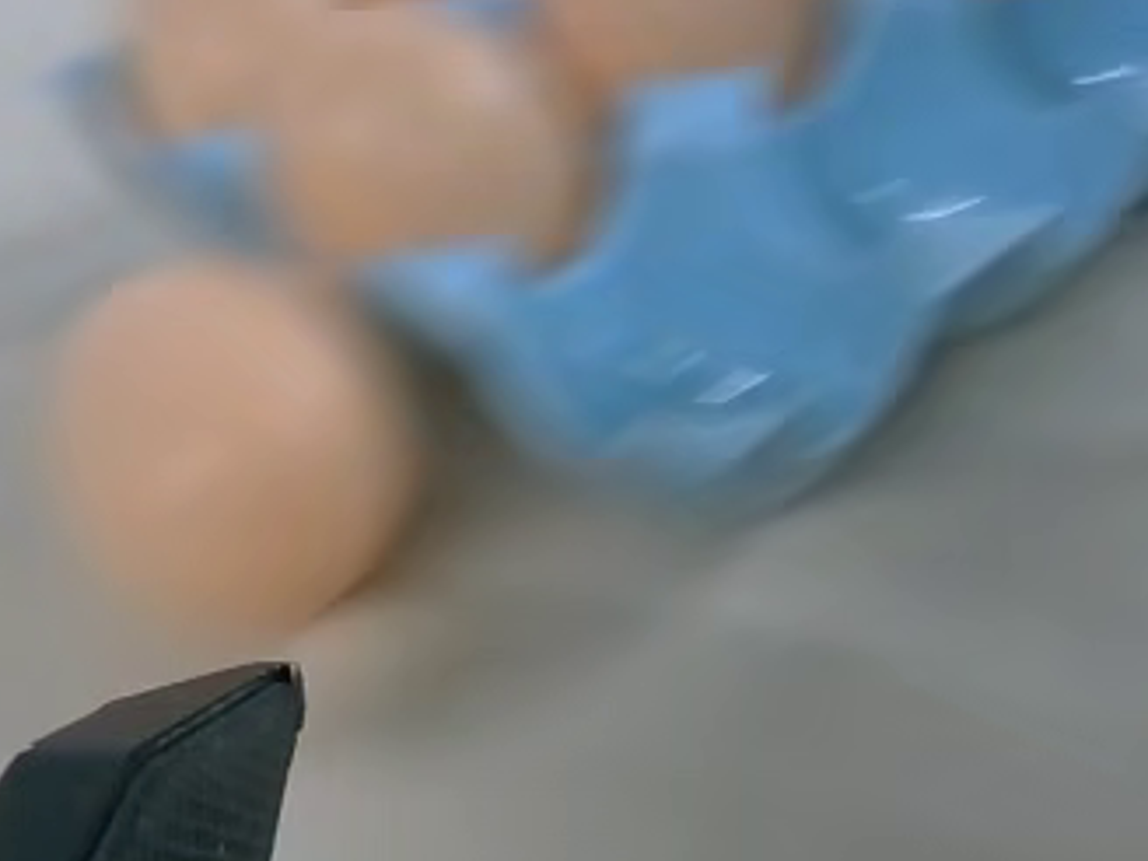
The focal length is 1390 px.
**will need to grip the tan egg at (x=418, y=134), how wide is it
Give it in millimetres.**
39 millimetres, roughly.

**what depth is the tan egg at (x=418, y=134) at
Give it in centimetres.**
Around 16.7 centimetres.

